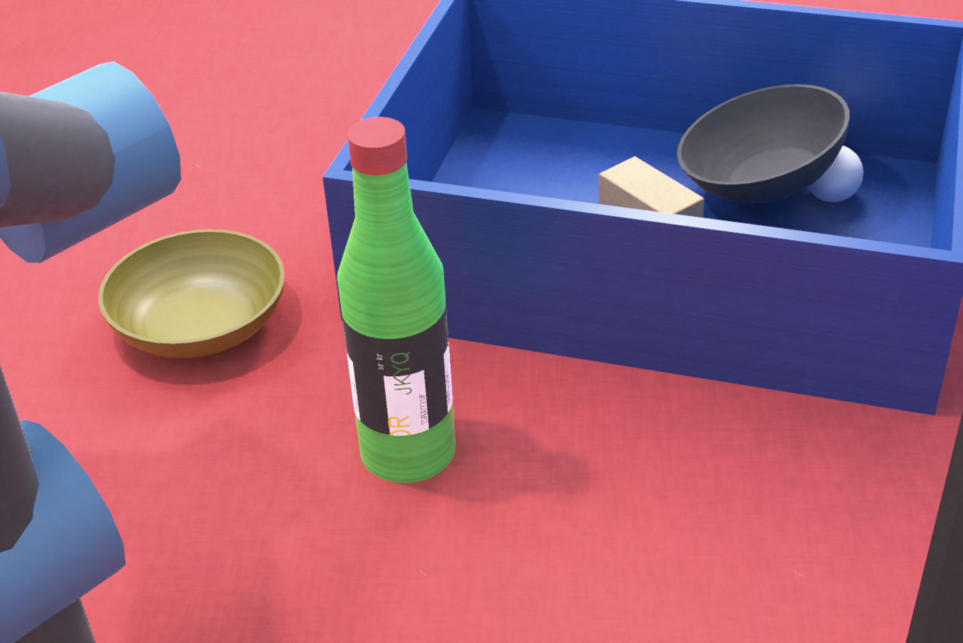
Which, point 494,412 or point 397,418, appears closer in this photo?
point 397,418

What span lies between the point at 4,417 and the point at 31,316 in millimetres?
490

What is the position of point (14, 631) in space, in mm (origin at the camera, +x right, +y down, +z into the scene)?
(-187, 124, 560)

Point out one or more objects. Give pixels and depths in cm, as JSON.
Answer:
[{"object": "bowl", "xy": [765, 142], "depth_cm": 107.2}]

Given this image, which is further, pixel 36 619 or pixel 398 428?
pixel 398 428

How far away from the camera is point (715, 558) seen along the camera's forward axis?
31.47 inches

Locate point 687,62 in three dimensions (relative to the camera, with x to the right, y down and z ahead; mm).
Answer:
(162, -204, 1102)

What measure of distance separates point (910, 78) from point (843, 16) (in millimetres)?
72

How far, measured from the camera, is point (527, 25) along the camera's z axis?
1.12 metres

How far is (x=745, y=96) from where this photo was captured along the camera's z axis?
107.2 centimetres

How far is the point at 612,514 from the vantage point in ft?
2.72

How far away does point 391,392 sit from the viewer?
80.7cm

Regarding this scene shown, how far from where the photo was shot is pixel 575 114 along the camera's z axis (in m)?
1.16

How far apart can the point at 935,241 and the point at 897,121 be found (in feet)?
0.48

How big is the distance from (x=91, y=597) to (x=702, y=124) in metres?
0.57

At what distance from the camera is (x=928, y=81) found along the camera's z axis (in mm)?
1055

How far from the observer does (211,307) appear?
988 mm
